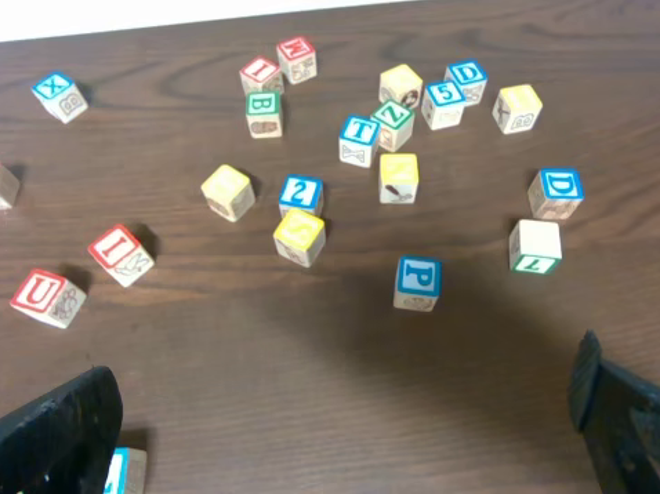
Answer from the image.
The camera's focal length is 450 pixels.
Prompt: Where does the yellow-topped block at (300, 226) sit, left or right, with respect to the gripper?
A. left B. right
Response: A

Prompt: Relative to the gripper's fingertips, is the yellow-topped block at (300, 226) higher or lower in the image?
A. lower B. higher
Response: B

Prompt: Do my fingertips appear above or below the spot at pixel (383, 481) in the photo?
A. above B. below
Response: A

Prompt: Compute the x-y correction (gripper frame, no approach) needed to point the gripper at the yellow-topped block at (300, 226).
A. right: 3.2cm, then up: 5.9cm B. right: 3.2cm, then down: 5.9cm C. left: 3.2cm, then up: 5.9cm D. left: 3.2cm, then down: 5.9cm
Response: D

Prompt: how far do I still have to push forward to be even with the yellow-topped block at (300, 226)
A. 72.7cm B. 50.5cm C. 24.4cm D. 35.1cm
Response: C

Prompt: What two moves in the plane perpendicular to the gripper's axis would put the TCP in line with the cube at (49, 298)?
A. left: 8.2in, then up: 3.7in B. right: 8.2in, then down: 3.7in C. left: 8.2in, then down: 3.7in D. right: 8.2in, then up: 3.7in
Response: C

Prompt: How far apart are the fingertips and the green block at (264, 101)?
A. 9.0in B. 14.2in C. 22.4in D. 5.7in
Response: B

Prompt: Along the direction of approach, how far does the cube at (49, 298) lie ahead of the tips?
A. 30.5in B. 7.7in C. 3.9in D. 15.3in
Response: B

